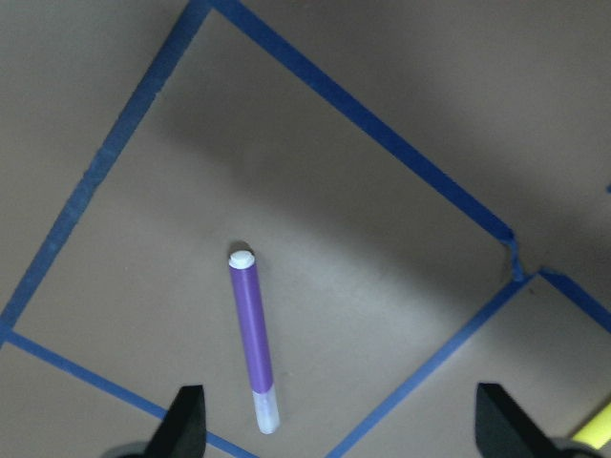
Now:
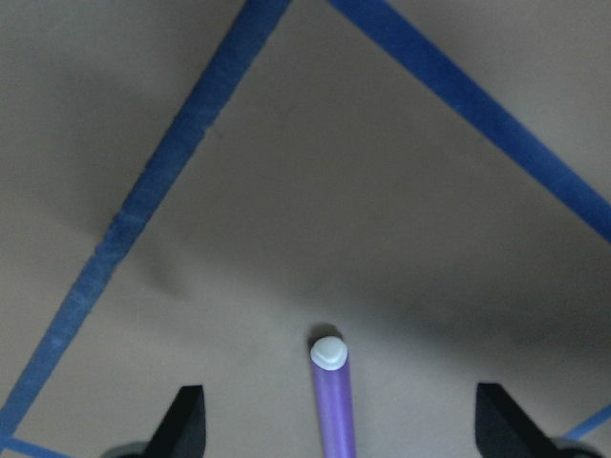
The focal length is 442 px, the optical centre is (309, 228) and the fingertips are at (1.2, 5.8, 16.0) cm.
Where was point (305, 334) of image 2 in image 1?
[224, 249]
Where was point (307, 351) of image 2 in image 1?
[227, 260]
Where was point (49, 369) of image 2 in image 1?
[45, 270]
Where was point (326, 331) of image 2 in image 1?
[239, 247]
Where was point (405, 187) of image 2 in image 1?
[286, 135]
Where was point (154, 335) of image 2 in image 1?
[120, 245]
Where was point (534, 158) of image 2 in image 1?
[365, 121]
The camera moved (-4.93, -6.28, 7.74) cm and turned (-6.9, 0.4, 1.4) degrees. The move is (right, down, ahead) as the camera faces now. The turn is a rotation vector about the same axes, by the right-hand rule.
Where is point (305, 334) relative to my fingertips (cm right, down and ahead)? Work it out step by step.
Match in image 1: (224, 249)
Lens distortion: small
With the camera's turn undone = (224, 249) rotated by (6.9, -0.4, -1.4) degrees = (221, 198)
Parallax in y = 198 - 334 = -136 px
Pixels from centre = 198 - 228 = -30 px
Depth = (focal length * move down - pixels from centre * move ahead) / parallax = (442 * (-6.28) - (-30) * 7.74) / (-136) = (-2775.76 - (-232.2)) / (-136) = -2543.56 / (-136) = 18.7 cm
Right of the camera = (x - centre x) * depth / focal length = (305 - 309) * 18.7 / 442 = -0.2 cm
Down from the camera = (y - centre y) * depth / focal length = (334 - 228) * 18.7 / 442 = 4.5 cm
Offset = (right, down, depth) - fingertips = (-0.2, 4.5, 18.7) - (1.2, 5.8, 16.0) = (-1.4, -1.3, 2.7) cm
Between the fingers? no
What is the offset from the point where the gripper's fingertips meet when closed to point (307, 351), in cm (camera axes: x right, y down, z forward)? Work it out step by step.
Match in image 1: (227, 260)
Lens distortion: small
With the camera's turn undone = (227, 260) rotated by (6.9, -0.4, -1.4) degrees = (224, 209)
Parallax in y = 209 - 351 = -142 px
Pixels from centre = 209 - 228 = -19 px
Depth = (focal length * move down - pixels from centre * move ahead) / parallax = (442 * (-6.28) - (-19) * 7.74) / (-142) = (-2775.76 - (-147.06)) / (-142) = -2628.7 / (-142) = 18.5 cm
Right of the camera = (x - centre x) * depth / focal length = (307 - 309) * 18.5 / 442 = -0.1 cm
Down from the camera = (y - centre y) * depth / focal length = (351 - 228) * 18.5 / 442 = 5.1 cm
Offset = (right, down, depth) - fingertips = (-0.1, 5.1, 18.5) - (1.2, 5.8, 16.0) = (-1.3, -0.7, 2.5) cm
Between the fingers? no
